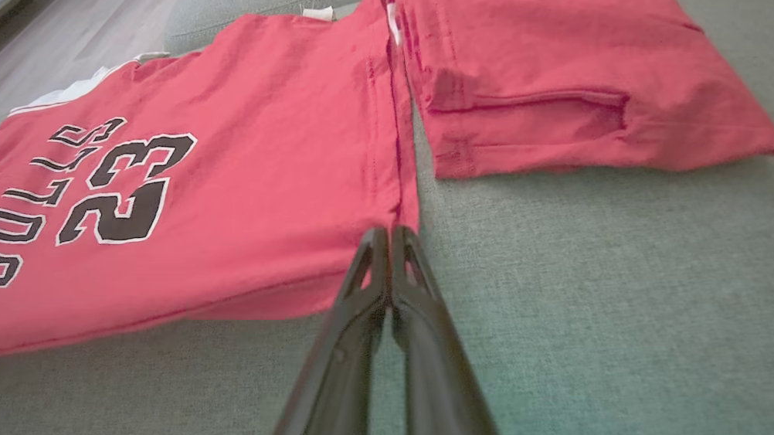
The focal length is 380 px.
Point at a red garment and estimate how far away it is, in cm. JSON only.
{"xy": [571, 76], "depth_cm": 16.9}
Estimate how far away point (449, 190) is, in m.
0.19
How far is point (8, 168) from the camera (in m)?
0.29
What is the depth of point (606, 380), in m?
0.14
